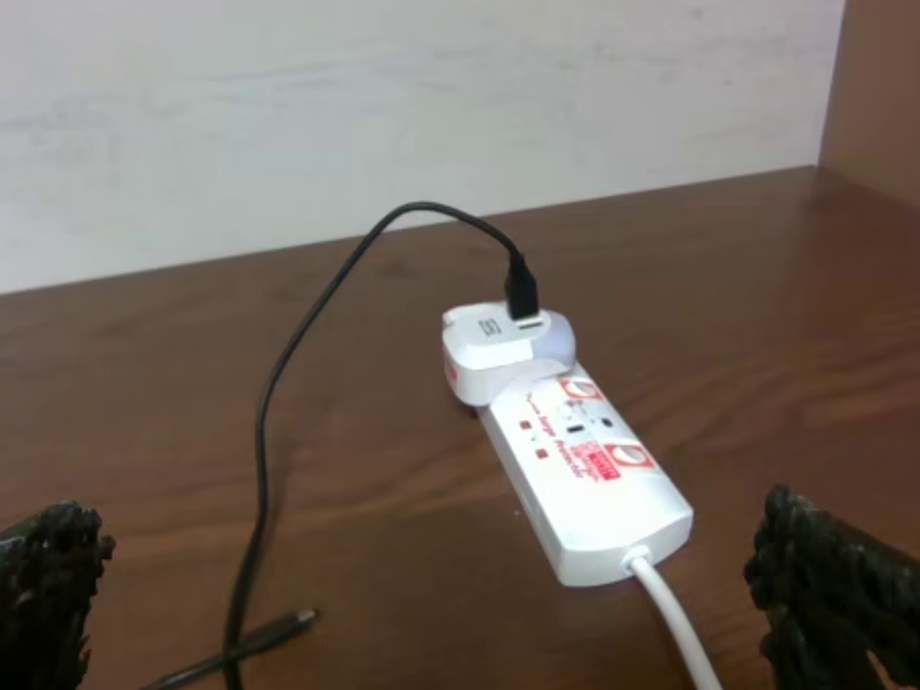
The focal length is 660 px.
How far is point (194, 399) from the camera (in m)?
0.426
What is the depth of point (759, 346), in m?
0.421
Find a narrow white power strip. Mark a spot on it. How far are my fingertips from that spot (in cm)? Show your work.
Where the fingertips would meet: at (410, 562), depth ≈ 9.5 cm
Narrow white power strip: at (610, 515), depth ≈ 28.0 cm
Ahead = object depth - fingertip depth = 28.0 - 9.5 = 18.5 cm
Right of the fingertips ≈ 8.5 cm
Down from the fingertips ≈ 4.8 cm
Straight-line distance = √(ahead² + right² + down²) = √(18.5² + 8.5² + 4.8²) = 20.9 cm
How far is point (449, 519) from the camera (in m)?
0.319
